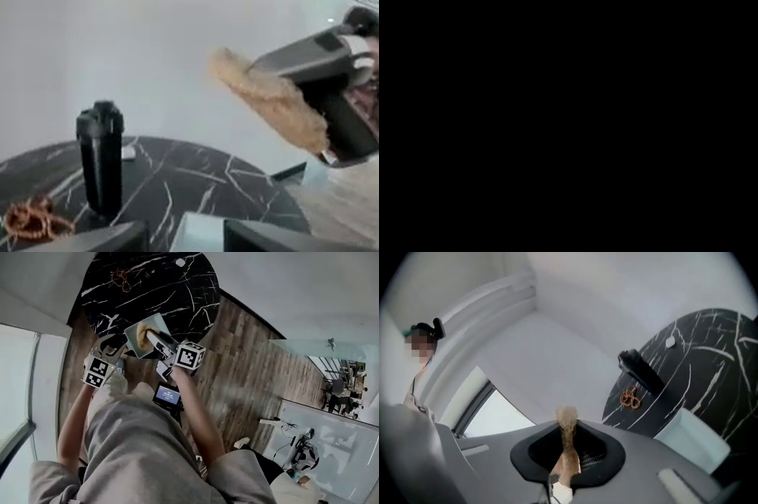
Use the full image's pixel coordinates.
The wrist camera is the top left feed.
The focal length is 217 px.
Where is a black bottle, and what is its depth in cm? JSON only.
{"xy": [98, 157], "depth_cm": 36.9}
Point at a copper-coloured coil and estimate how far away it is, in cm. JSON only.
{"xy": [35, 217], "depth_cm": 34.4}
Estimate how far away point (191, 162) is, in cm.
65.0
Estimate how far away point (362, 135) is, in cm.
14.5
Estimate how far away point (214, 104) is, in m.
1.274
